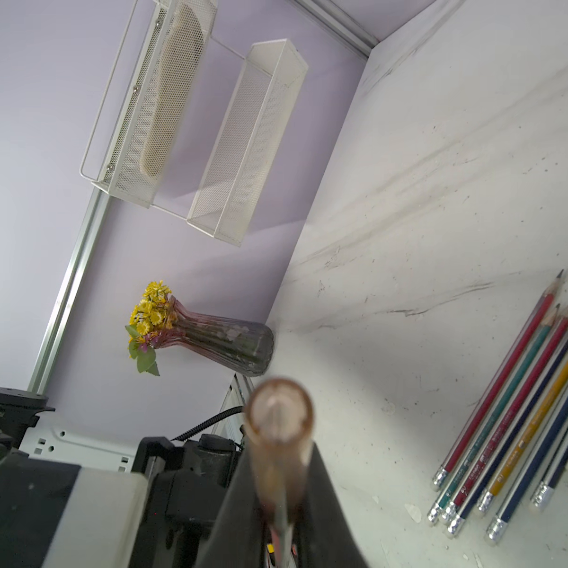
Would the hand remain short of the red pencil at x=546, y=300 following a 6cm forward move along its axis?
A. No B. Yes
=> B. Yes
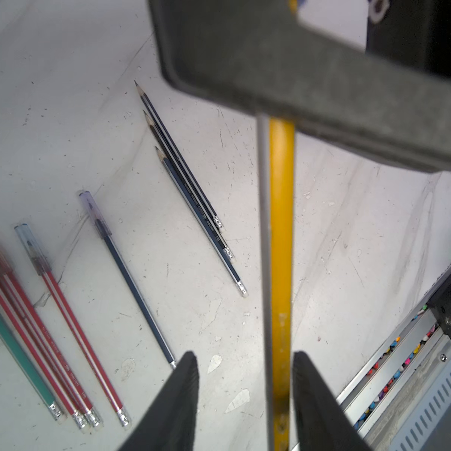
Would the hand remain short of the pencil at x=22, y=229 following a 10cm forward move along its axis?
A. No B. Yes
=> B. Yes
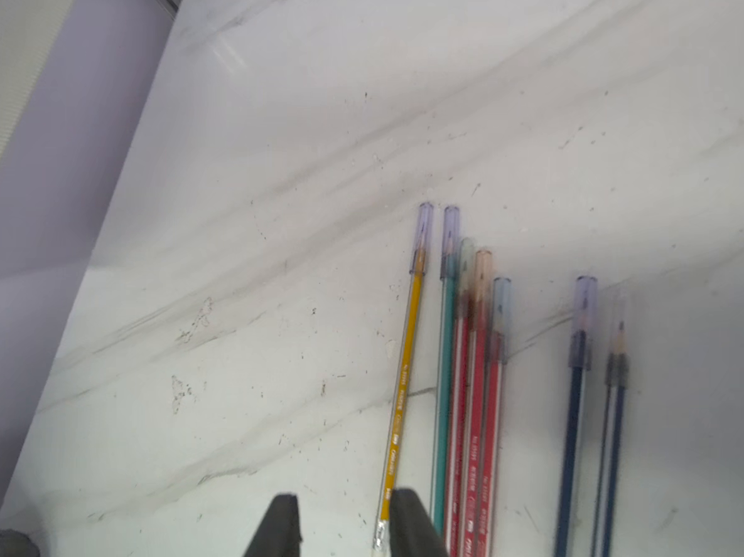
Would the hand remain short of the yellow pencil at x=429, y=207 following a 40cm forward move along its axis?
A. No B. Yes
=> A. No
